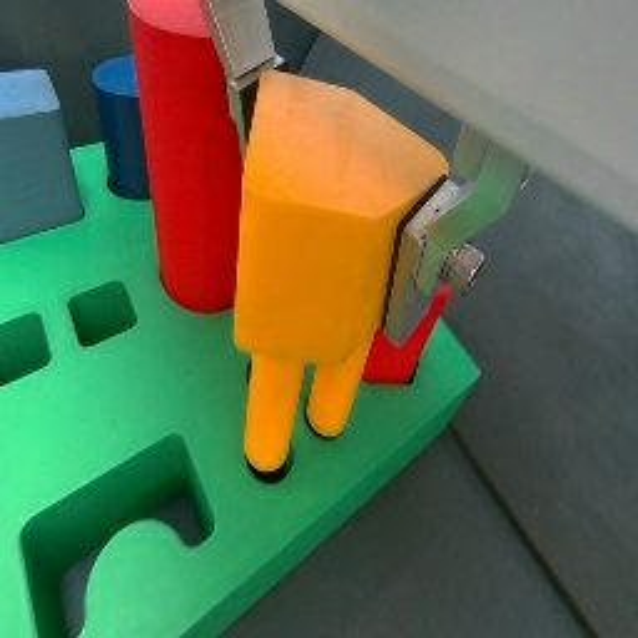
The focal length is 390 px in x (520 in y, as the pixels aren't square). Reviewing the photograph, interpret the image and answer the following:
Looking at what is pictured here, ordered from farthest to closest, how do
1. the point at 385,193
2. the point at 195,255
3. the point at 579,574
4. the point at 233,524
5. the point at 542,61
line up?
the point at 579,574 > the point at 195,255 > the point at 233,524 > the point at 385,193 > the point at 542,61

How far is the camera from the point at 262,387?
0.14 m

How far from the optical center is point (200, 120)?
0.14m

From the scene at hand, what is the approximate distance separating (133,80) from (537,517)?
292mm

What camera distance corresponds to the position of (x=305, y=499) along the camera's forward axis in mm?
167

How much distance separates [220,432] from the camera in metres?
0.17

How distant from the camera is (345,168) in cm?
10.9

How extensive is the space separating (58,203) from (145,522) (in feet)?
0.46

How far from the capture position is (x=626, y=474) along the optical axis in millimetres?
207

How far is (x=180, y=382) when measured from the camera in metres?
0.18

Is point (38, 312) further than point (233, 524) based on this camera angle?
Yes

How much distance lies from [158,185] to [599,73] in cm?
15.9

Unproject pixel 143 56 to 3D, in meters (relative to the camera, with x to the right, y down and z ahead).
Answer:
(-0.061, -0.071, 0.139)

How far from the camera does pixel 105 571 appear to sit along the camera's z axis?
13.9cm

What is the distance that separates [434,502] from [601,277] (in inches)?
5.46

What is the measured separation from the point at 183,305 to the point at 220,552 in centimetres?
9.6

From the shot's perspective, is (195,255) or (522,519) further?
(522,519)

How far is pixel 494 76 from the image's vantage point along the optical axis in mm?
67

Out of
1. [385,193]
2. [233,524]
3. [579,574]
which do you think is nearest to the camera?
[385,193]

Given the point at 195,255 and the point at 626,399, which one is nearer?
the point at 195,255

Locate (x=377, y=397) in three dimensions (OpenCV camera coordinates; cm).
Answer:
(3.4, 3.0, 20.1)

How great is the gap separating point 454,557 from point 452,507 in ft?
0.07

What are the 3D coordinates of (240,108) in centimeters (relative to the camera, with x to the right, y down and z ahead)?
(-2.5, -5.6, 13.8)
